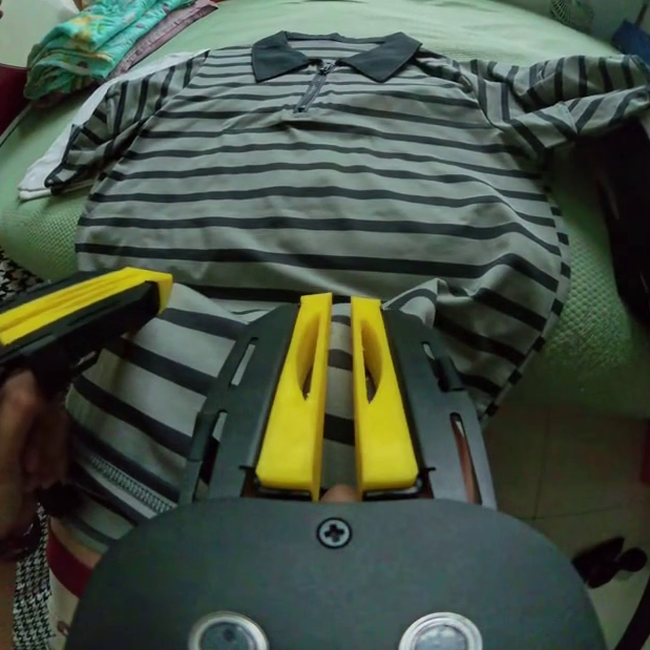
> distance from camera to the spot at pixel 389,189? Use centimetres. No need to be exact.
about 25 centimetres
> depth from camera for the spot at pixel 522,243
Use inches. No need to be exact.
about 8 inches
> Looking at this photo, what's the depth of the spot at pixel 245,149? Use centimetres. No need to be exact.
about 29 centimetres
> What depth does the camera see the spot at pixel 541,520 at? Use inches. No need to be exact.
about 21 inches
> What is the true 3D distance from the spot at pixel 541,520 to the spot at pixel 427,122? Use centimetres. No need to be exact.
about 90 centimetres
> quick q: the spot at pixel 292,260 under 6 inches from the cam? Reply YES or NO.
NO
